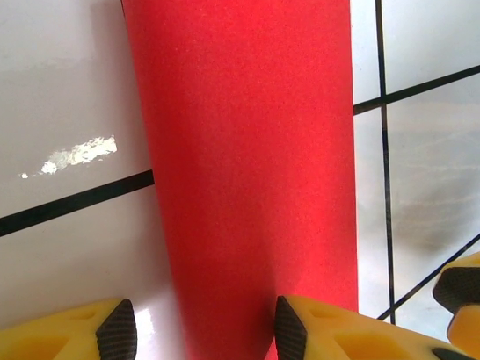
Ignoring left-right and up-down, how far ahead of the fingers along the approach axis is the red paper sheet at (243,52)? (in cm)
around 1.9 cm
